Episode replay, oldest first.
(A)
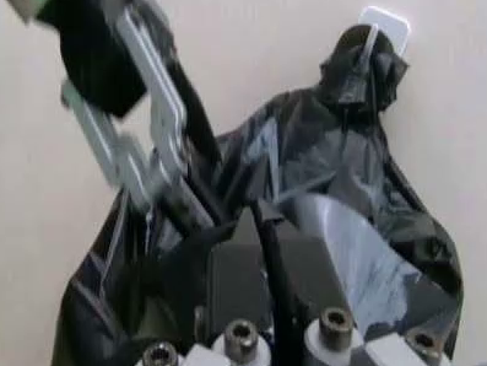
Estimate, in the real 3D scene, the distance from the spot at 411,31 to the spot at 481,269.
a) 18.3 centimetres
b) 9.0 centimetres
a)
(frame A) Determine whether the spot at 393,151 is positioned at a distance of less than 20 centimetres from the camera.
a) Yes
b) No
b)
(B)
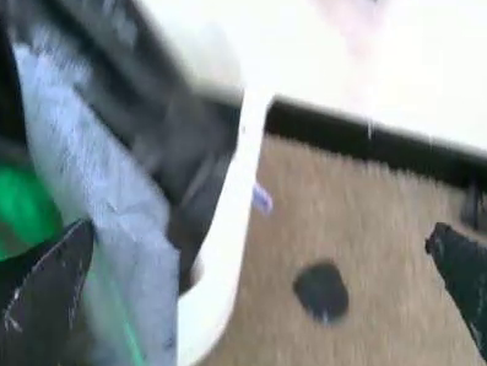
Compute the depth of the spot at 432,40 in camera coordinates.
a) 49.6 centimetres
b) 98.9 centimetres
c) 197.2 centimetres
a)
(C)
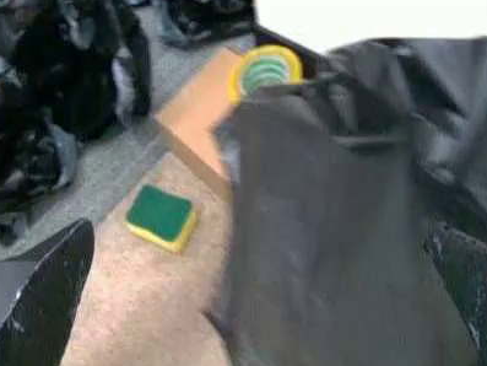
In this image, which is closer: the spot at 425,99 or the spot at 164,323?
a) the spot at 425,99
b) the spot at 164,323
a)
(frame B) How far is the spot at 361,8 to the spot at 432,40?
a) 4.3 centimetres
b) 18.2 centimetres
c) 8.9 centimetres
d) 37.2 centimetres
c)
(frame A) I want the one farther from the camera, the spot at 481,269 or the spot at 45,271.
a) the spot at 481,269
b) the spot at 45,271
b)
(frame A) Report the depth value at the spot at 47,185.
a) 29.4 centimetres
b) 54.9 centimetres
b)
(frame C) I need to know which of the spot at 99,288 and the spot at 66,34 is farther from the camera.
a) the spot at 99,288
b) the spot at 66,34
b)
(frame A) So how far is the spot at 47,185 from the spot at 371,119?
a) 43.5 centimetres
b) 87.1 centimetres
a)
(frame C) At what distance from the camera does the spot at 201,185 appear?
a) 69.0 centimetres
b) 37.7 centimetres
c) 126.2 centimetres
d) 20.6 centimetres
a)
